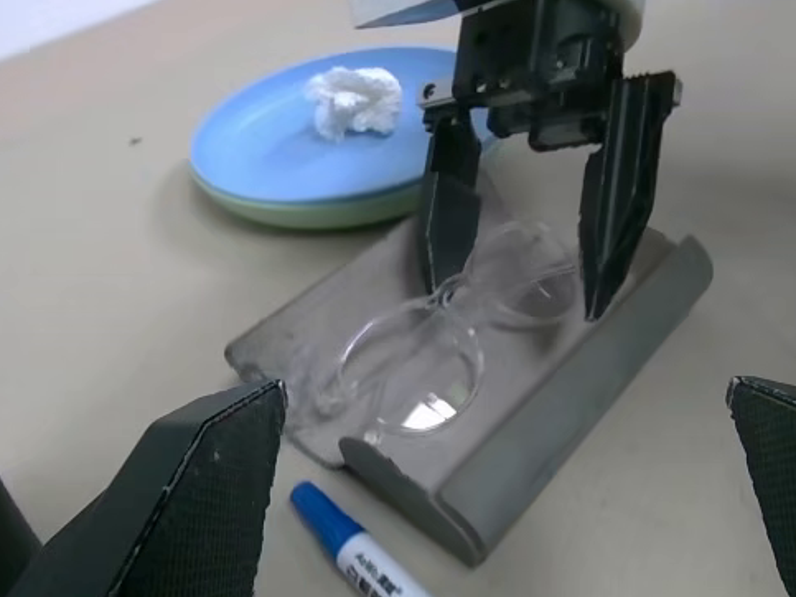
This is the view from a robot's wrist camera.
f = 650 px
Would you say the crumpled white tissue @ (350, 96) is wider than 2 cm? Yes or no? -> yes
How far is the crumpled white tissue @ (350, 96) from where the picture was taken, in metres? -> Estimated at 0.39 m.
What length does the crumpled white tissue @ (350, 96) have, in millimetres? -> It's 52 mm long.
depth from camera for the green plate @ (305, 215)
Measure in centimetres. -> Around 33 cm.
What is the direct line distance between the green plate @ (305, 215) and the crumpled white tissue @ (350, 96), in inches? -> Straight line: 4 in.
